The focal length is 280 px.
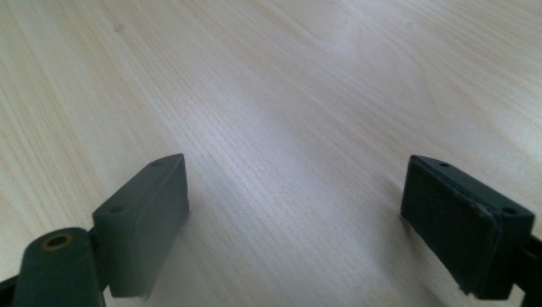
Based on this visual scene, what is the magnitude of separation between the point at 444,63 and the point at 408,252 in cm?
10.0

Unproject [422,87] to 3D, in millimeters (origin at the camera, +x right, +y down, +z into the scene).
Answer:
(72, -31, 132)

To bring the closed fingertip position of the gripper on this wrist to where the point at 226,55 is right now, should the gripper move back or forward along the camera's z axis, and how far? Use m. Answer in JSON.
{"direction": "forward", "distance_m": 0.031}

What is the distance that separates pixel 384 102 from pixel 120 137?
118 mm

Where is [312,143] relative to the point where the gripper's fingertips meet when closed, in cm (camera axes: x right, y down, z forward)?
(0.9, -1.0, 0.5)

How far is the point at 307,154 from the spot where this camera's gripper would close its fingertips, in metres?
0.009

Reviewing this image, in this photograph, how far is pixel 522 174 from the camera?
0.110 metres

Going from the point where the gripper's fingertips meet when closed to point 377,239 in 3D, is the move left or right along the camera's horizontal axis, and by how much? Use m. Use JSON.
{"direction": "right", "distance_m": 0.029}

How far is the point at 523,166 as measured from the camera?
0.111 metres

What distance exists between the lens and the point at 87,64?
0.461 feet

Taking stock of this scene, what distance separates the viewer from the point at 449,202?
0.227ft

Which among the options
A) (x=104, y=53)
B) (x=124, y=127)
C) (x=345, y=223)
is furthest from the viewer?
(x=104, y=53)

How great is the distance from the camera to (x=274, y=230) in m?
0.099

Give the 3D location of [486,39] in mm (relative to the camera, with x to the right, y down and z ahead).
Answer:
(116, -61, 148)

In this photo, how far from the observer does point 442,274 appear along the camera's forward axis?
3.64 inches

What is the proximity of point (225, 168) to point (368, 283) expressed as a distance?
0.215 feet

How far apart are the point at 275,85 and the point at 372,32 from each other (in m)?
0.066

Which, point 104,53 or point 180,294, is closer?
point 180,294

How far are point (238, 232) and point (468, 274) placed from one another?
67mm

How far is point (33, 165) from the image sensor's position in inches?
4.41

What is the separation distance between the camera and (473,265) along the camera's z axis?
63mm

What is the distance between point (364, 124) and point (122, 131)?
0.106 meters

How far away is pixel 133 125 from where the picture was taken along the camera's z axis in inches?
4.79

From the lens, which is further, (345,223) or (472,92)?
(472,92)

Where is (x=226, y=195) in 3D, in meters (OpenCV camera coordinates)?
(-0.017, 0.016, 0.106)

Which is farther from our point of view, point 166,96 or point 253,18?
point 253,18

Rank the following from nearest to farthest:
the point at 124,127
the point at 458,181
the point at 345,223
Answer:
the point at 458,181 → the point at 345,223 → the point at 124,127
